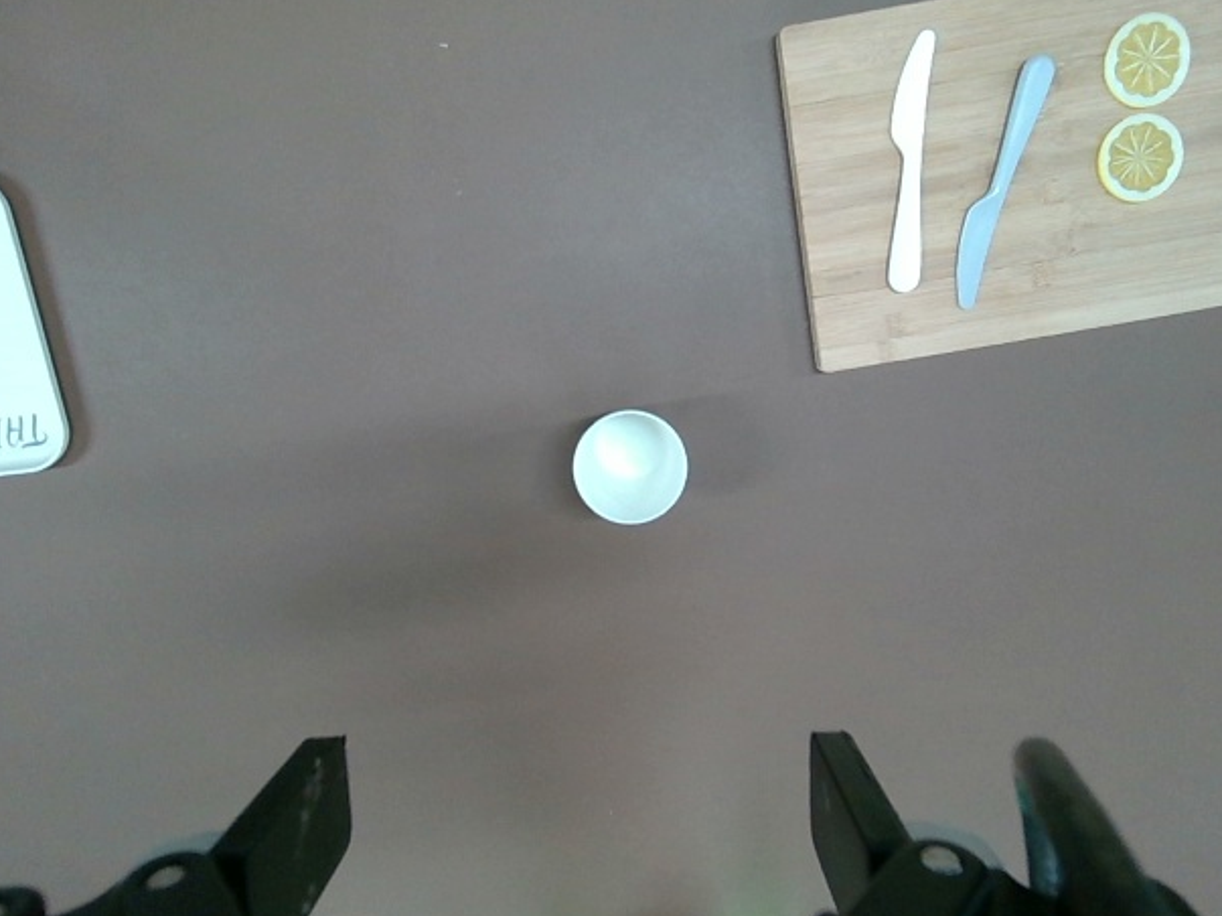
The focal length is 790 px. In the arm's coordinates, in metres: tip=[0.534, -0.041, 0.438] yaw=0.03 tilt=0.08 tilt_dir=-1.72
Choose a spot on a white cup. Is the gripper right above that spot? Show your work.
White cup: pixel (629, 463)
Spot straight below the gripper: (618, 429)
Offset right in the picture ~ 0.007 m
Offset up in the picture ~ -0.025 m
Picture right, in the arm's axes = (cos(yaw), sin(yaw)) = (cos(0.03), sin(0.03)) = (1.000, 0.030)
Picture up, in the arm's axes = (-sin(yaw), cos(yaw)) = (-0.030, 1.000)
Move = offset right * picture right + offset up * picture up = 0.007 * (1.000, 0.030) + (-0.025) * (-0.030, 1.000) = (0.008, -0.025) m
Target = tip + move = (0.534, -0.041) + (0.008, -0.025) = (0.542, -0.066) m
Distance to move = sqrt(0.008**2 + (-0.025)**2) = 0.026 m
Lined up (within 0.02 m)? 0.026 >= 0.02, so no
